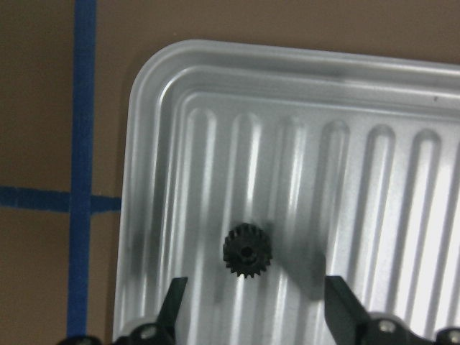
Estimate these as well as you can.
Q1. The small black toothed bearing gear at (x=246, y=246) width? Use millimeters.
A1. 20

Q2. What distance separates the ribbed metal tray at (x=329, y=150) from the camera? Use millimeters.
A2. 151

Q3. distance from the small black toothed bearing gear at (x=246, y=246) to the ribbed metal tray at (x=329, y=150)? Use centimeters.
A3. 5.6

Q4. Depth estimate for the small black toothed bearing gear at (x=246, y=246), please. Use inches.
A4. 5.7

